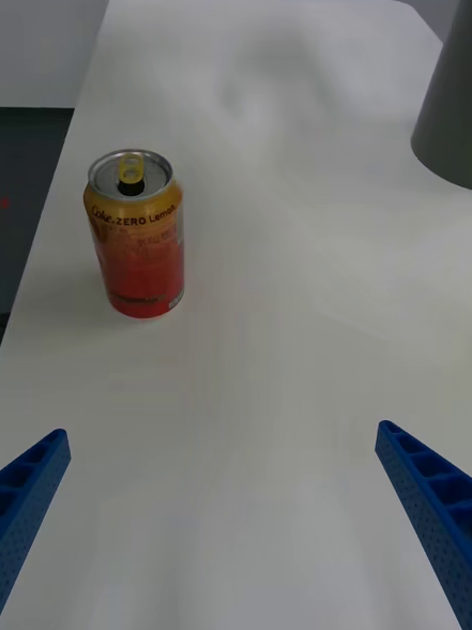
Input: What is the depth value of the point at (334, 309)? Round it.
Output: around 38 centimeters
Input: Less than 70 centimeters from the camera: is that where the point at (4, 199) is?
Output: nope
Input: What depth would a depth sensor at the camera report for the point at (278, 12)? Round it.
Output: around 81 centimeters
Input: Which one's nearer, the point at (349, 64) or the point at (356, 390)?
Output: the point at (356, 390)
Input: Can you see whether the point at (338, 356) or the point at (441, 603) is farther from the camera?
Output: the point at (338, 356)
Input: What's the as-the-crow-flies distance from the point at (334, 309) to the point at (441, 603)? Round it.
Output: around 22 centimeters
